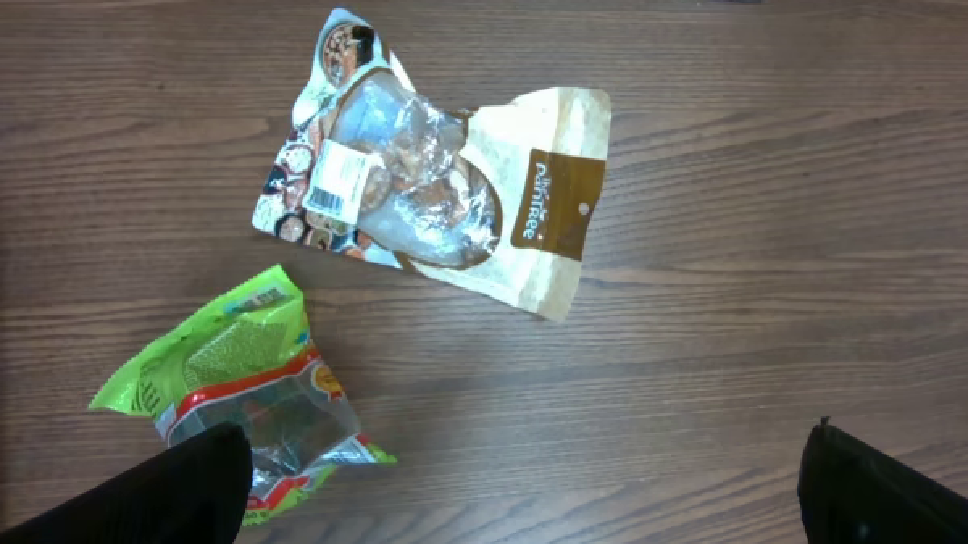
Say how far the tool tip is from the snack bag located at (442, 194).
[A] 27.9 cm
[B] 19.3 cm
A
Say how far the tool tip is from the white barcode label located at (334, 186).
[A] 40.4 cm
[B] 28.8 cm
B
